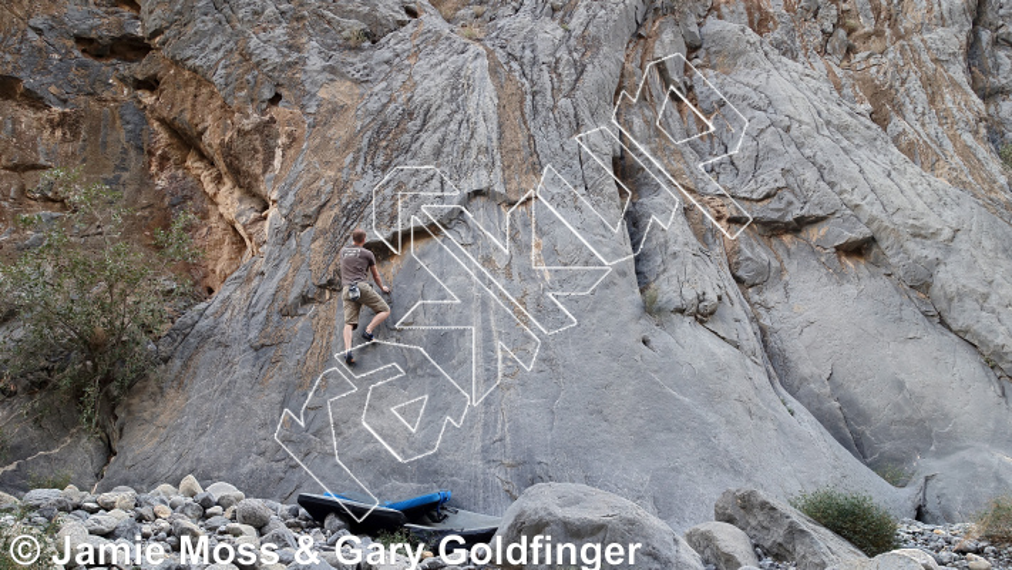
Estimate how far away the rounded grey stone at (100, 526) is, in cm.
566.2
